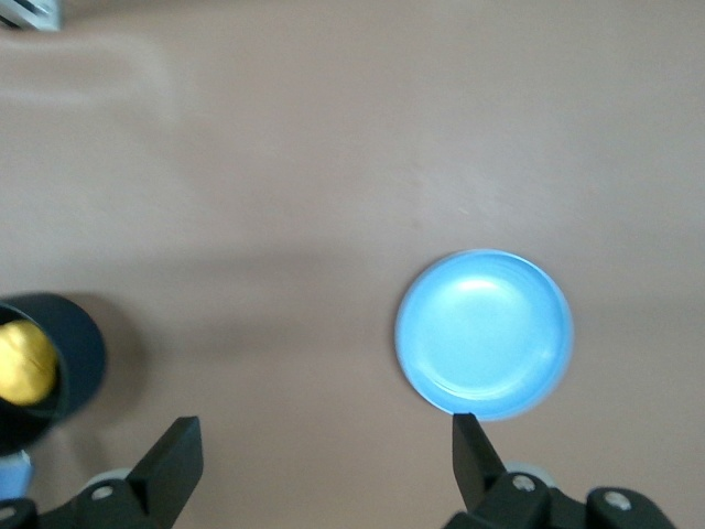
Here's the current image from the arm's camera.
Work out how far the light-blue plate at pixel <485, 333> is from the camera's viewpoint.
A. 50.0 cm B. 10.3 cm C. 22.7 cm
A
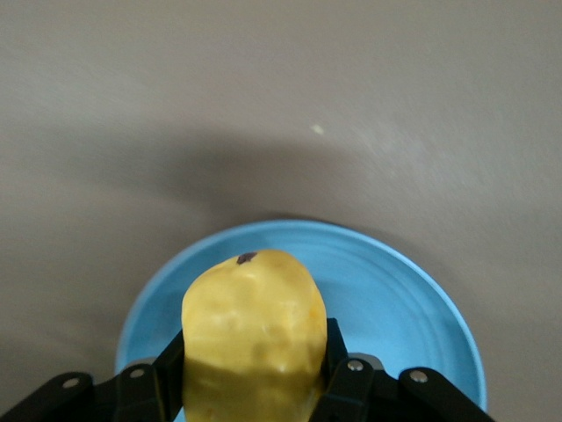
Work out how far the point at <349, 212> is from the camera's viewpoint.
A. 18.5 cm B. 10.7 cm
A
